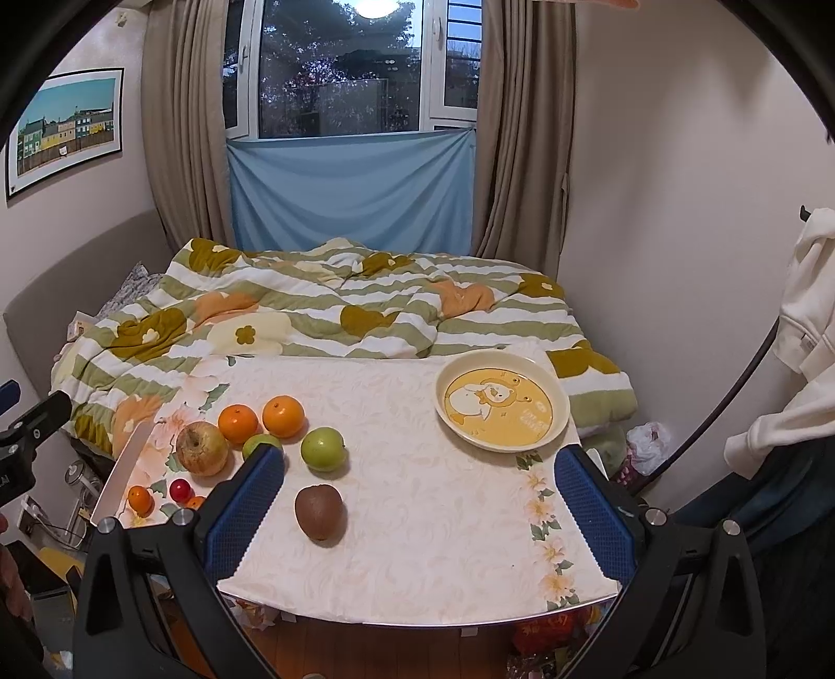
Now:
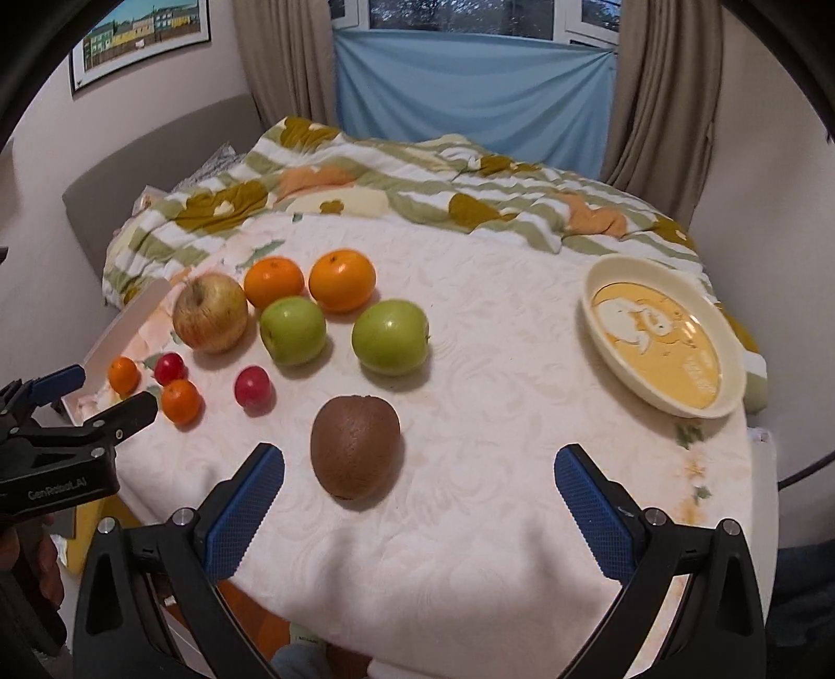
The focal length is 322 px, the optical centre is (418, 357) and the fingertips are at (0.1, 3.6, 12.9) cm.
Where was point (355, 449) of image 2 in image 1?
[321, 513]
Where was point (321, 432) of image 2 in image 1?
[300, 508]
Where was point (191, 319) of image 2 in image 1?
[195, 456]
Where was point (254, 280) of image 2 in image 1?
[226, 424]
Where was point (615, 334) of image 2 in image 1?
[462, 412]
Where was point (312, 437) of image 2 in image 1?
[296, 512]
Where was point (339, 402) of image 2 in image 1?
[306, 491]
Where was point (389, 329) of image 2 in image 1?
[321, 446]
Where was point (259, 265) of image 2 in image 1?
[225, 411]
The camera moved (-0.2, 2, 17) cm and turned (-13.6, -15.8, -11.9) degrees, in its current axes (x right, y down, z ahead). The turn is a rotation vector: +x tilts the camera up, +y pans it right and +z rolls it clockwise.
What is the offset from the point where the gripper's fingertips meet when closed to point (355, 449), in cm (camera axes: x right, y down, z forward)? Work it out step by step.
In image 1: (321, 513)
Lens distortion: too large to triangulate
Depth by eye ≈ 16.5 cm
Right of the camera ≈ -3.4 cm
Down from the camera ≈ 4.9 cm
Offset = (right, down, depth) − fingertips = (-3.4, 4.9, 16.5) − (0.1, 3.6, 12.9) = (-3.5, 1.3, 3.6) cm
Between the fingers? no
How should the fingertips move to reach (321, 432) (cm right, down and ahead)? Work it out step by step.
In image 1: (300, 508)
Lens distortion: too large to triangulate
Depth by eye ≈ 17.3 cm
Right of the camera ≈ -5.5 cm
Down from the camera ≈ 4.3 cm
Offset = (right, down, depth) − fingertips = (-5.5, 4.3, 17.3) − (0.1, 3.6, 12.9) = (-5.6, 0.7, 4.4) cm
Between the fingers? no
